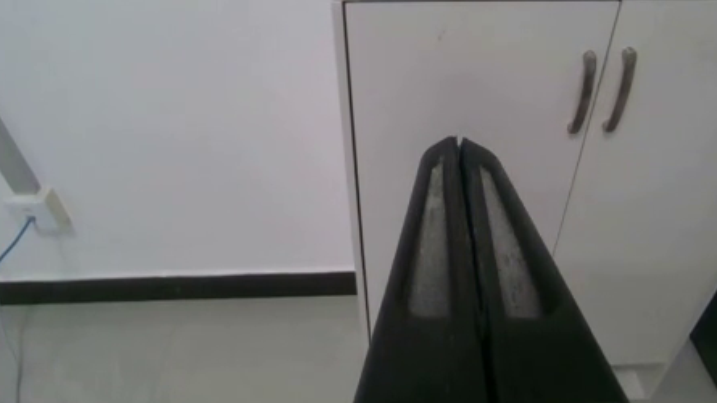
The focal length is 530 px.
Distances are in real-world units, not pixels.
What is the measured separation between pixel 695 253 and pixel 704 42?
1.085 feet

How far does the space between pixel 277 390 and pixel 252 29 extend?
667 mm

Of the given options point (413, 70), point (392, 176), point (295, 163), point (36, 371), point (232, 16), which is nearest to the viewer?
point (413, 70)

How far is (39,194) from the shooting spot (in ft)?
3.26

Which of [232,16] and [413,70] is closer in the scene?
[413,70]

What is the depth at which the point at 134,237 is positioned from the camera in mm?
1084

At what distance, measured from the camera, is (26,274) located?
3.801 feet

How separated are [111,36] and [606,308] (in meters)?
0.83

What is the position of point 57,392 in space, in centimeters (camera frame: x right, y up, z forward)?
(-56.7, -36.1, 108.6)

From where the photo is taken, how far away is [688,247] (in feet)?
2.20

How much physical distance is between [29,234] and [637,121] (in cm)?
107.4

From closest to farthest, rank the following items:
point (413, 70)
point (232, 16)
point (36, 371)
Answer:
point (413, 70) → point (232, 16) → point (36, 371)

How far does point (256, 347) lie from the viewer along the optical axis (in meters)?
1.12

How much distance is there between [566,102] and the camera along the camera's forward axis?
1.722ft

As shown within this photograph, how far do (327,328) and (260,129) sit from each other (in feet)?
1.50

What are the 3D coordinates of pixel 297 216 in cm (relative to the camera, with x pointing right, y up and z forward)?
(-11.5, -2.9, 104.1)

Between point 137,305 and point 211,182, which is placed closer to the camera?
point 211,182

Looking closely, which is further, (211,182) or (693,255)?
(211,182)

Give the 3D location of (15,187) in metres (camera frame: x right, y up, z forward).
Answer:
(-0.584, 0.025, 0.973)

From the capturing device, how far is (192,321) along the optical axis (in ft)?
3.81

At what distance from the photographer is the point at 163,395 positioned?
1066 mm

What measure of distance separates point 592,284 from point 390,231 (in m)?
0.32

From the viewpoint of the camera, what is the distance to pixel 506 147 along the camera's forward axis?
56.3cm
